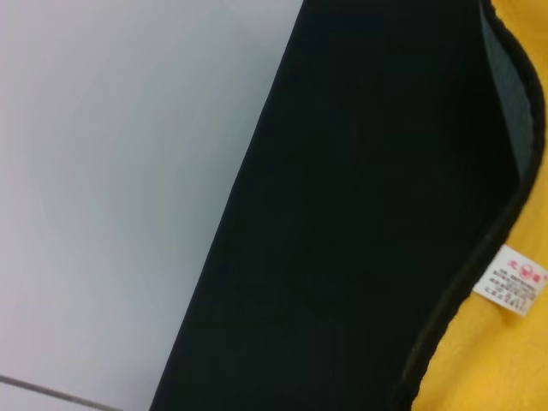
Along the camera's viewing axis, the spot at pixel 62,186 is 14.3 inches out.
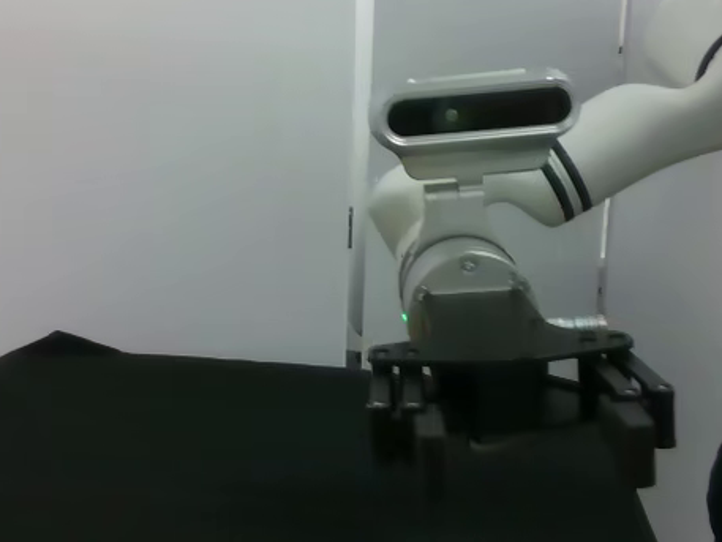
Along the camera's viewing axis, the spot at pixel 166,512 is 25.8 inches out.
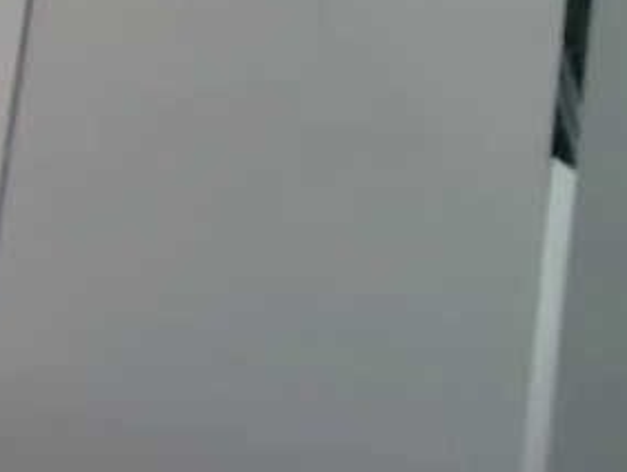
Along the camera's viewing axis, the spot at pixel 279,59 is 38.4 inches out.
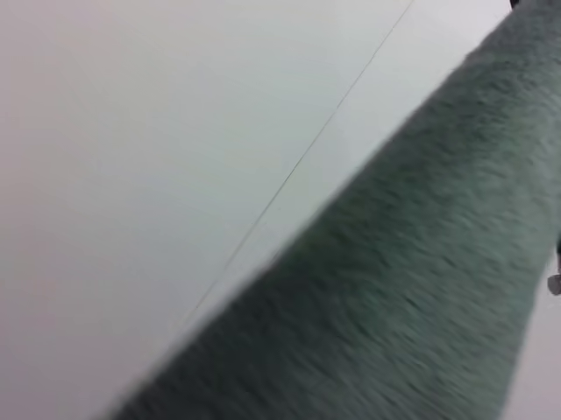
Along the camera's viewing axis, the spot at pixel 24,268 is 18.4 inches out.
